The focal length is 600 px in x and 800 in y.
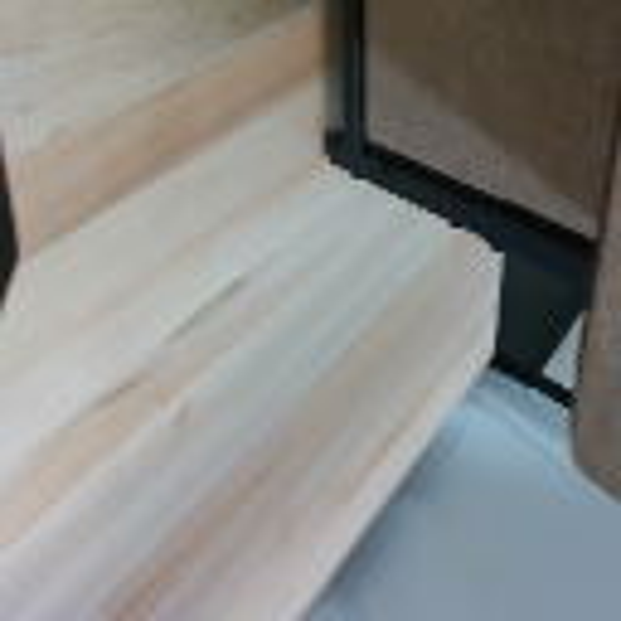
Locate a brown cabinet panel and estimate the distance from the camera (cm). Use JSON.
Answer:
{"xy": [487, 99], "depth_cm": 34.6}

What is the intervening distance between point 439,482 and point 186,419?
1.410ft

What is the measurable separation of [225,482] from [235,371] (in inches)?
2.62

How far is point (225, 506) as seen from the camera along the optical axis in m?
0.446

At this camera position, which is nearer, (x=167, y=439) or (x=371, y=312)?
(x=167, y=439)

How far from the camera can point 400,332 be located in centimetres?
58.2

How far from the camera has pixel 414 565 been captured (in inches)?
26.92

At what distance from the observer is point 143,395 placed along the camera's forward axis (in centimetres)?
36.4

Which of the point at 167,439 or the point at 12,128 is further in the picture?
the point at 167,439

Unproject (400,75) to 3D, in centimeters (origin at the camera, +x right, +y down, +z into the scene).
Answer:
(5.6, -11.0, 37.8)

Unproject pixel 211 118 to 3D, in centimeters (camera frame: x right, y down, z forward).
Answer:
(-5.9, -8.4, 35.3)

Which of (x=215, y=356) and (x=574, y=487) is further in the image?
(x=574, y=487)

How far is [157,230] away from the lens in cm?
34.3

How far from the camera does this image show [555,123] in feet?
1.061

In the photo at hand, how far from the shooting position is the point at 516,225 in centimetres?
35.2

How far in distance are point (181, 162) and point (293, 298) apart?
0.436ft

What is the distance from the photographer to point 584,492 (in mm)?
703

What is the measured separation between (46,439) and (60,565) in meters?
0.064
